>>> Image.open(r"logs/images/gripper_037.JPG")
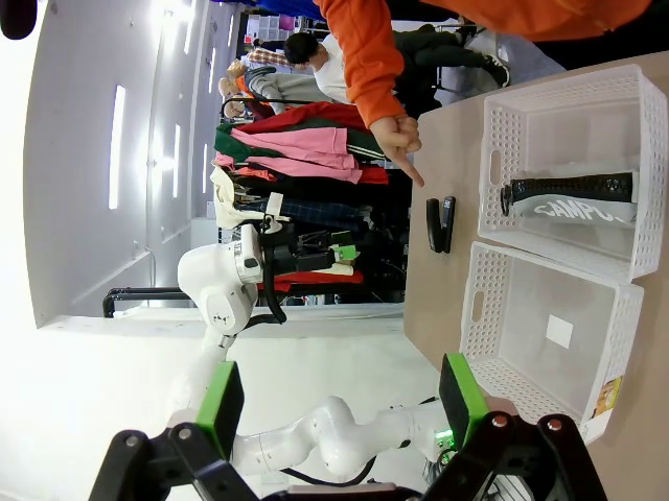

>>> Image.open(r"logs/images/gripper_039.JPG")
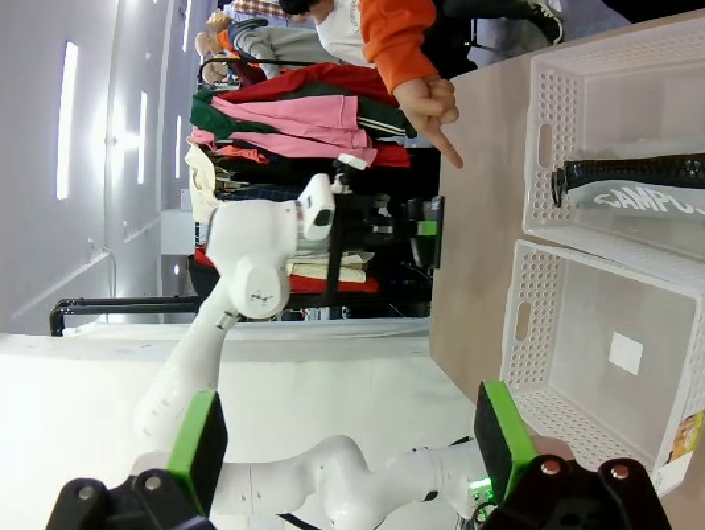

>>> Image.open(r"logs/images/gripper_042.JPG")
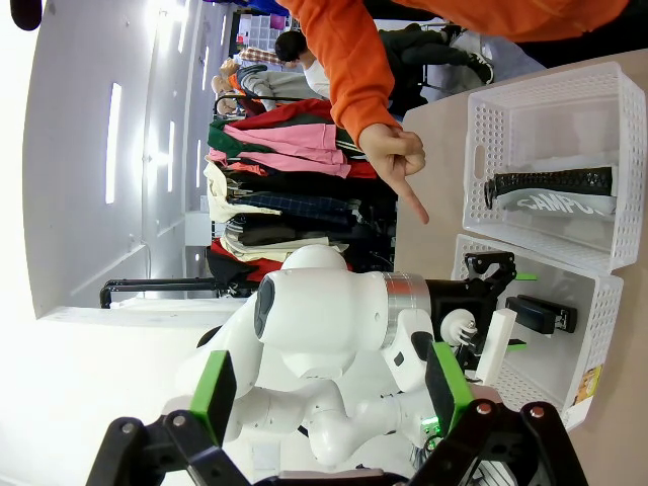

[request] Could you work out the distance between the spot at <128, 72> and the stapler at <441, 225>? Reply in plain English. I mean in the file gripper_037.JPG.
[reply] Close to 3.45 m.
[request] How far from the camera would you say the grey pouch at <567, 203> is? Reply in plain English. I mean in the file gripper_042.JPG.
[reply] 0.35 m or so.
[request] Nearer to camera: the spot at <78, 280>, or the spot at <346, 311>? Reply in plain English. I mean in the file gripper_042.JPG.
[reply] Looks like the spot at <346, 311>.
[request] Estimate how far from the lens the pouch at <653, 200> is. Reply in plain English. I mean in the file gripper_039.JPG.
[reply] 0.35 m, roughly.
